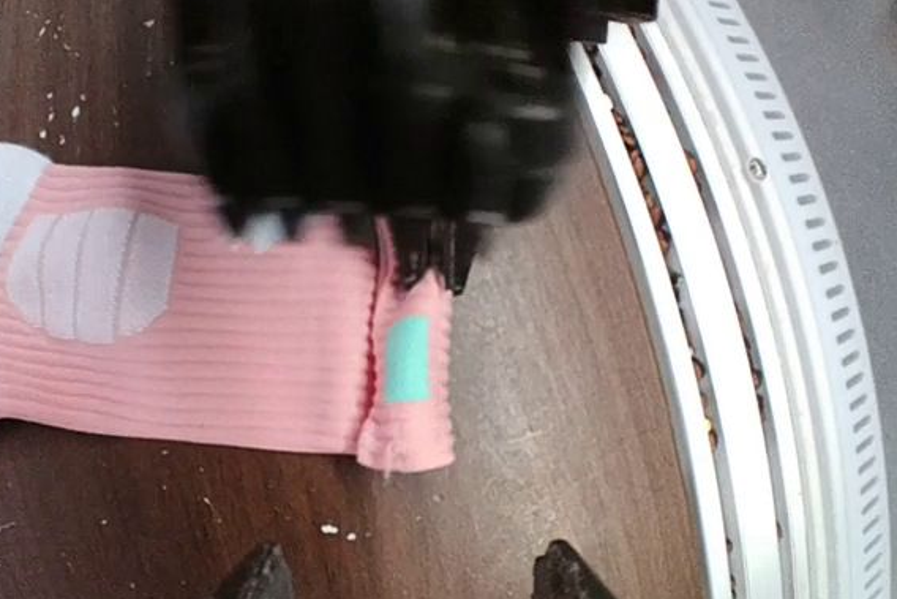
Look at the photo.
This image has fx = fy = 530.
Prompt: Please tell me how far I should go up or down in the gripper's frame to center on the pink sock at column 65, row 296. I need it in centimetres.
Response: 2.5 up

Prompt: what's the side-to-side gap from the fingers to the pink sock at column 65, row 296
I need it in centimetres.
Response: 11.1 left

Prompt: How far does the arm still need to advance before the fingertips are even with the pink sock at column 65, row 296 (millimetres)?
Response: 68

